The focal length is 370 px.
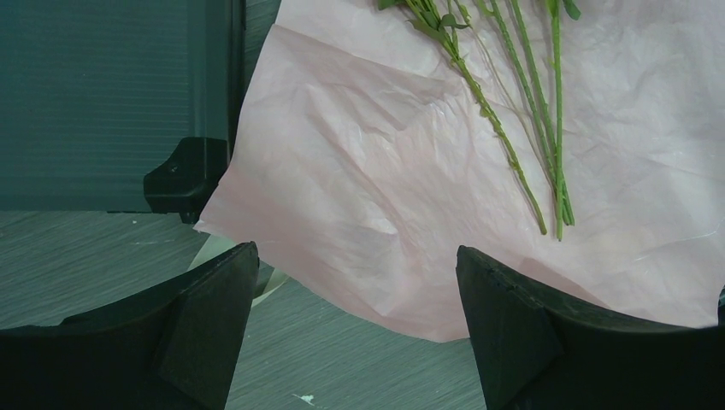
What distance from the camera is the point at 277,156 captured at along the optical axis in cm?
27.2

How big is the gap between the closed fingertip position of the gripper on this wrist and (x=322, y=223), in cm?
12.2

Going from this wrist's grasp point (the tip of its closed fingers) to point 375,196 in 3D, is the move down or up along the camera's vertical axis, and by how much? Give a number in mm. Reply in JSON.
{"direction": "up", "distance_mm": 26}

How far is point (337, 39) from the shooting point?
352 millimetres

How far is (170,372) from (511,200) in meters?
0.360

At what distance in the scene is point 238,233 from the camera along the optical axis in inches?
8.47

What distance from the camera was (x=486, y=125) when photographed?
1.225ft

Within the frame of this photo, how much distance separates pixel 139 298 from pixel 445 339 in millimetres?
196

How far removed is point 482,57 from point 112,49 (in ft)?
1.037

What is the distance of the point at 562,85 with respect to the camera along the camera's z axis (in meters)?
0.388

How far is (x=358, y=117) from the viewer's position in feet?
1.007

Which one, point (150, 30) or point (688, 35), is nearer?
point (150, 30)

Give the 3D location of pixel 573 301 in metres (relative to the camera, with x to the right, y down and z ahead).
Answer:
(0.050, 0.023, 0.087)

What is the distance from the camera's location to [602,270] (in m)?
0.398

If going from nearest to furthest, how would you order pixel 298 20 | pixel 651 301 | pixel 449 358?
pixel 298 20 < pixel 449 358 < pixel 651 301

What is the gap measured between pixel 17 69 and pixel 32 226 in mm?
155

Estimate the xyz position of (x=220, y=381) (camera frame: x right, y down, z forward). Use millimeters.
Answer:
(-43, 53, 111)

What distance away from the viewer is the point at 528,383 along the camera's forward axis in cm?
8.5

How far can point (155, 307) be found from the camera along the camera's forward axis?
0.082 m

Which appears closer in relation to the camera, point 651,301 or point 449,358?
point 449,358

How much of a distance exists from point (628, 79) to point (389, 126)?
11.28 inches

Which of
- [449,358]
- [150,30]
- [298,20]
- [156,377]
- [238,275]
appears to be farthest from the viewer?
[449,358]

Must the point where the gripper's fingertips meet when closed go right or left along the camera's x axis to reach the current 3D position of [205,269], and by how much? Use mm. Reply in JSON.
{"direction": "left", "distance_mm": 44}

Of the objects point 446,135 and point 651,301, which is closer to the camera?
point 446,135

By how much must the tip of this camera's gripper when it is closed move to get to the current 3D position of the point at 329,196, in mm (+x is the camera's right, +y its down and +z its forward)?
(-21, -25, 125)

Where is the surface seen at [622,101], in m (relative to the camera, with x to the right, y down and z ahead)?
(0.284, -0.114, 0.399)

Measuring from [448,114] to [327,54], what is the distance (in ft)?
0.421
